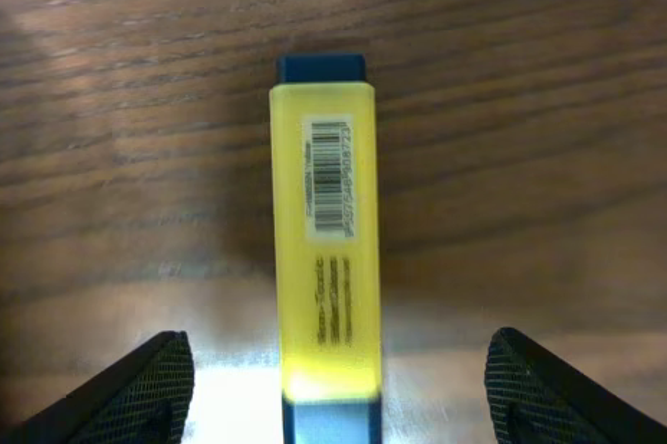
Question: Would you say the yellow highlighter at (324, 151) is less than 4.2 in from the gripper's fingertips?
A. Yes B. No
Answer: A

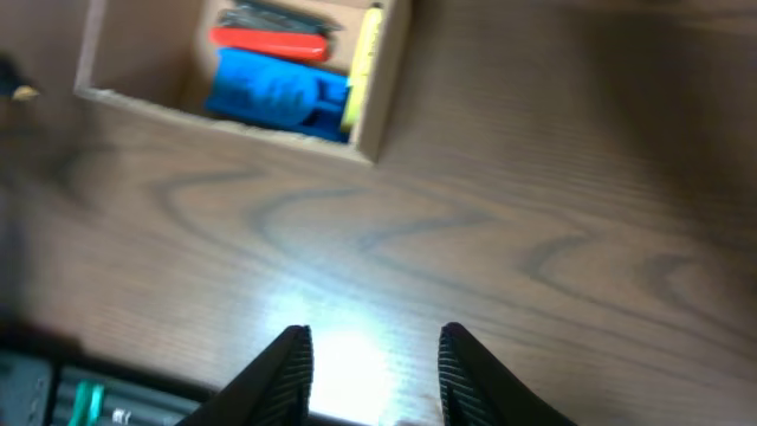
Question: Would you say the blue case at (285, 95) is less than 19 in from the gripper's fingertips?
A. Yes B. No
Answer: A

